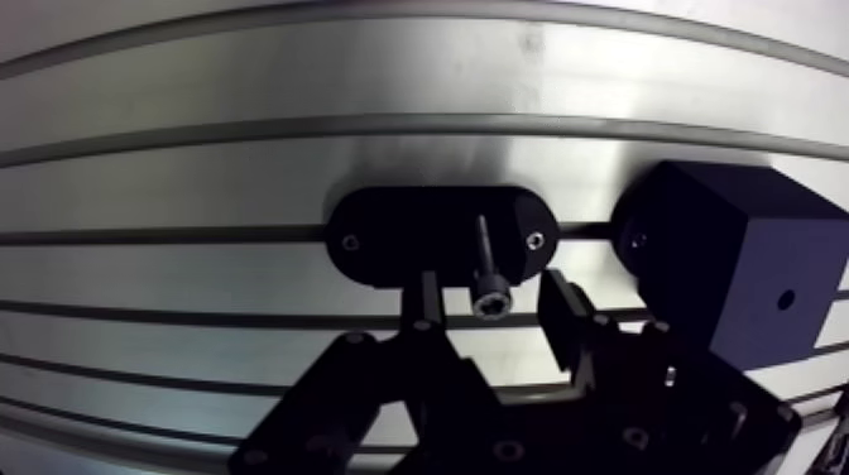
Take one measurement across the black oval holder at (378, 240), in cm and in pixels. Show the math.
Physical size ≈ 10.5 cm
Edges: (324, 238), (558, 234)
Size in the image = √((558 - 324)² + (238 - 234)²) = 234 px
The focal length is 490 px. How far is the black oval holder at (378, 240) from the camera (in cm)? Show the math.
Depth = focal length · physical size / size in the image = 490 · 10.5 / 234 = 22.0 cm
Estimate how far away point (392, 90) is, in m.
0.19
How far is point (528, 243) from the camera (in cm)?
21.3
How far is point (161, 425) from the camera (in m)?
0.28
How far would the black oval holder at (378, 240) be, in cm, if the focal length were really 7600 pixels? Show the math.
Depth = focal length · physical size / size in the image = 7600 · 10.5 / 234 = 341.0 cm
